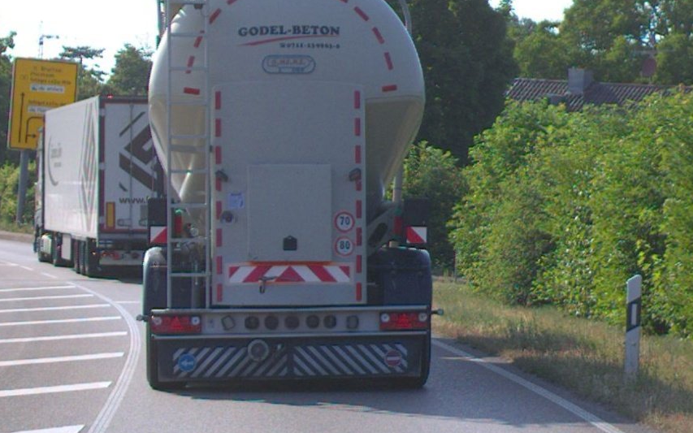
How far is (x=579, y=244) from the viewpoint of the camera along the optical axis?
45.7 meters

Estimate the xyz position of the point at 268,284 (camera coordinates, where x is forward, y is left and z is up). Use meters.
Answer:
(23.89, 0.66, -0.58)

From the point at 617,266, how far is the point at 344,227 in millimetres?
15772

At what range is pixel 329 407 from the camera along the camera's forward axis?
22246mm

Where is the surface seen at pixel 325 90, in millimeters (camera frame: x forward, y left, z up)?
(24081, 185, 1084)

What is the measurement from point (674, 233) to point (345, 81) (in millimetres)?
12966

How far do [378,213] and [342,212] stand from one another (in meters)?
0.33

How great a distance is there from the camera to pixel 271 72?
79.2ft

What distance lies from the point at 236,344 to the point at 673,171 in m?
13.4

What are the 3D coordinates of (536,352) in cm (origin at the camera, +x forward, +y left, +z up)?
(3003, -206, -147)

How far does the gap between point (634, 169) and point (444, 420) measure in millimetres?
16624

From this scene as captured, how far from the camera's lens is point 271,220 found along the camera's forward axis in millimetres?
23942

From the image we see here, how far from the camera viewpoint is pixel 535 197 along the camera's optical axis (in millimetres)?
48089

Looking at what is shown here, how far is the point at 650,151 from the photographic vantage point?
37008mm

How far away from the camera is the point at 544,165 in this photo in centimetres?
4820

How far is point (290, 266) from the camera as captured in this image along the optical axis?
2394cm

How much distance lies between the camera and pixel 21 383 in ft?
83.9
